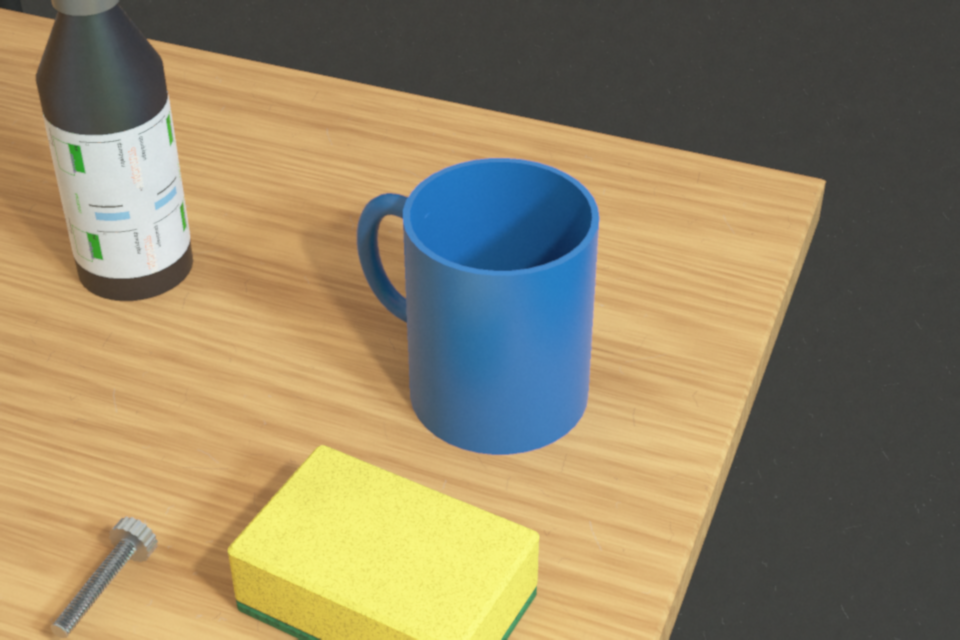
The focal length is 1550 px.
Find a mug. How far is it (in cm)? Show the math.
Pixel: (487, 324)
Edges: (477, 160), (477, 452)
Apparent span = 452 - 160 = 292 px
Actual span ~ 12.9 cm
Distance = focal length * actual span / apparent span = 1550 * 12.9 / 292 = 68.5 cm
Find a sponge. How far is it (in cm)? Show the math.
Pixel: (380, 559)
Edges: (254, 519), (516, 625)
Apparent span = sqrt((516 - 254)**2 + (625 - 519)**2) = 283 px
Actual span ~ 11.1 cm
Distance = focal length * actual span / apparent span = 1550 * 11.1 / 283 = 60.8 cm
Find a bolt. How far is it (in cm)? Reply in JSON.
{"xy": [127, 547], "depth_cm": 62.9}
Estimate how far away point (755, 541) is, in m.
1.578
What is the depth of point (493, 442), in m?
0.681
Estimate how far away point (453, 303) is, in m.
0.636
